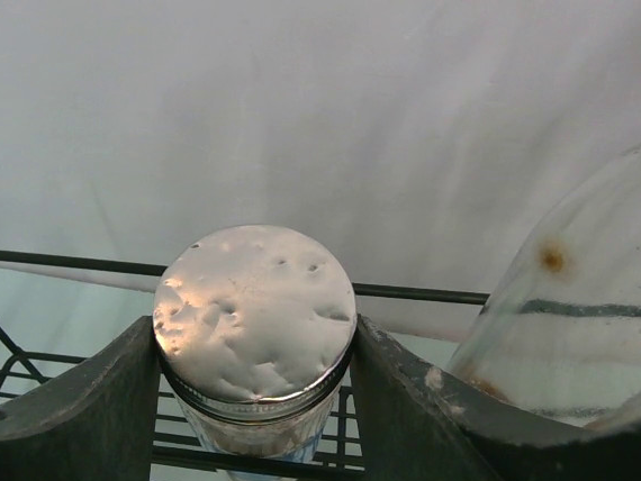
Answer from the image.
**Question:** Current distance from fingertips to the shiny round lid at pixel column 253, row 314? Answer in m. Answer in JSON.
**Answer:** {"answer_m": 0.018}

